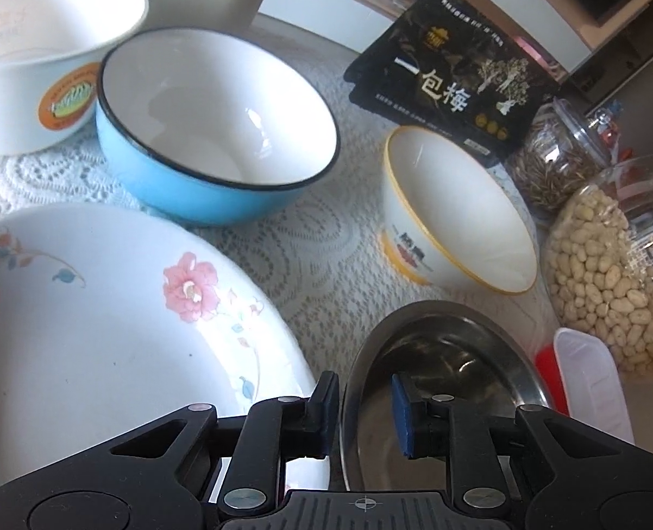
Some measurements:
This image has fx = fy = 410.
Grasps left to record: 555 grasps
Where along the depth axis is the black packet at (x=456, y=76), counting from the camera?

approximately 0.410 m

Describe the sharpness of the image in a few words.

Slightly soft, with limited fine detail.

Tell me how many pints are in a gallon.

Eight pints.

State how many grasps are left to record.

There are 555 grasps left to record.

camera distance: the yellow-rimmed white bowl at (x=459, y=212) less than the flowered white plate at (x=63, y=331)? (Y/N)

N

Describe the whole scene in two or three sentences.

Bowls and a large floral dish are set out on a table with a white lacy covering, with dark packets and clear containers of dry food behind and beside them. A black two-fingered gripper reaches in from the bottom of the view.

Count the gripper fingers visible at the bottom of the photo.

There are two gripper fingers visible.

